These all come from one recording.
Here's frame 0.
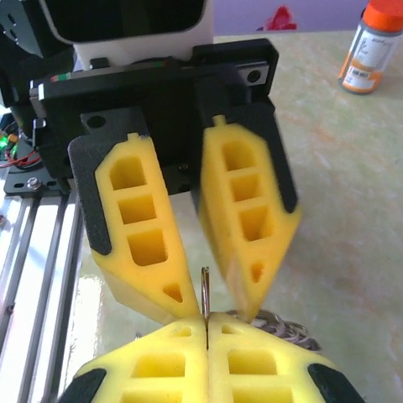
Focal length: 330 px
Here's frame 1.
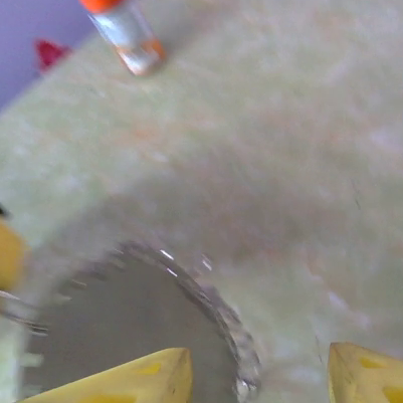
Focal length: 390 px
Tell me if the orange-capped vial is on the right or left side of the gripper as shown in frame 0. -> right
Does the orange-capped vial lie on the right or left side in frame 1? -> left
